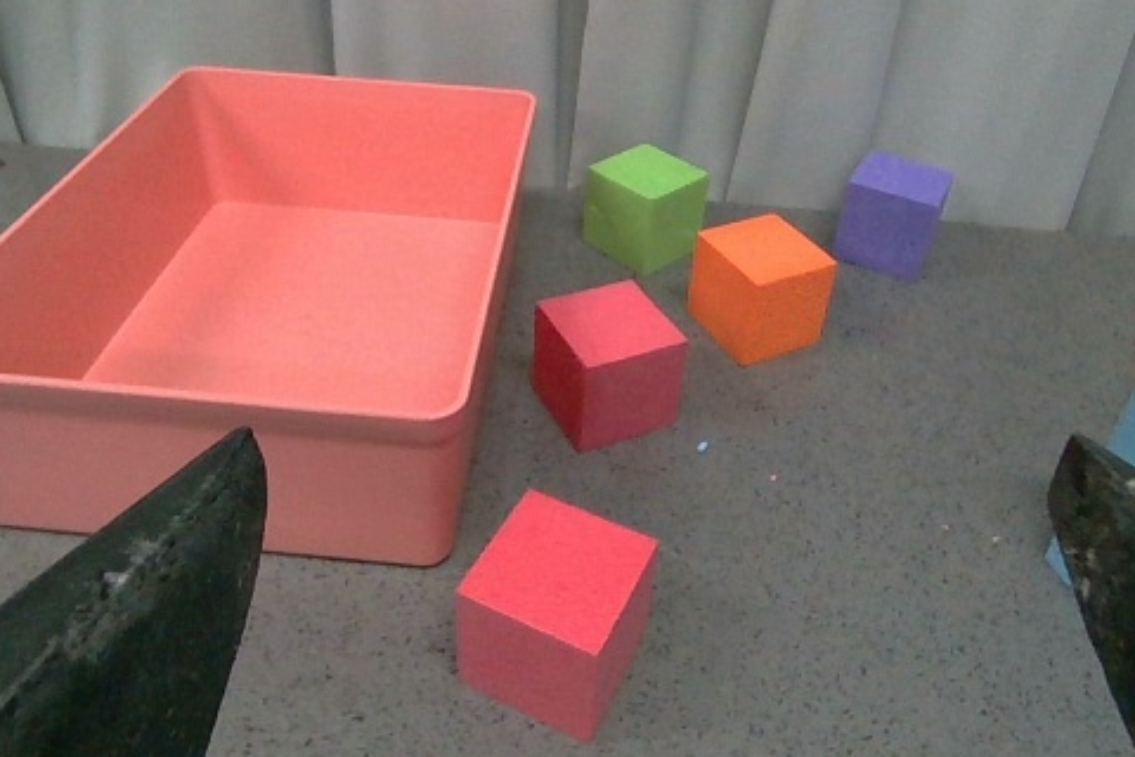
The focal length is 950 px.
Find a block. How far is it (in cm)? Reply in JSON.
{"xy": [554, 599], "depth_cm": 34.8}
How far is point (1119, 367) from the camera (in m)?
0.588
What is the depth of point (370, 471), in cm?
38.4
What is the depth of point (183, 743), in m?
0.083
